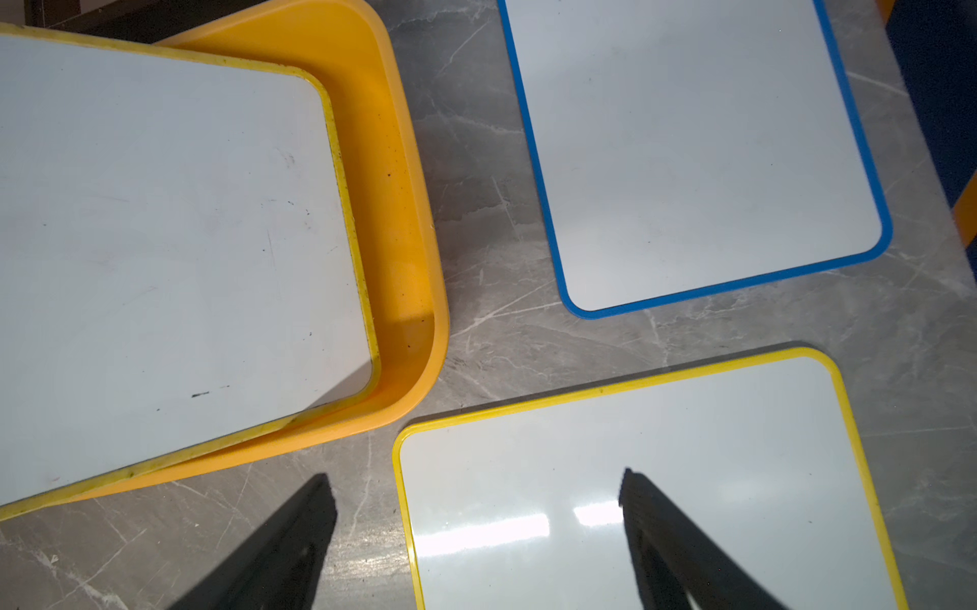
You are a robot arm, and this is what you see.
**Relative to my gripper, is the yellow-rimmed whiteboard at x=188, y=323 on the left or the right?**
For the yellow-rimmed whiteboard at x=188, y=323, it's left.

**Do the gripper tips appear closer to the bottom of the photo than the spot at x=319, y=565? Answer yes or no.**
No.

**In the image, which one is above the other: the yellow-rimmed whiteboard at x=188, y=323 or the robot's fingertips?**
The yellow-rimmed whiteboard at x=188, y=323 appears above the robot's fingertips in the image.

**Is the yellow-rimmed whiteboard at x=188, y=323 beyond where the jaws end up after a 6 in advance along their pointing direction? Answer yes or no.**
no

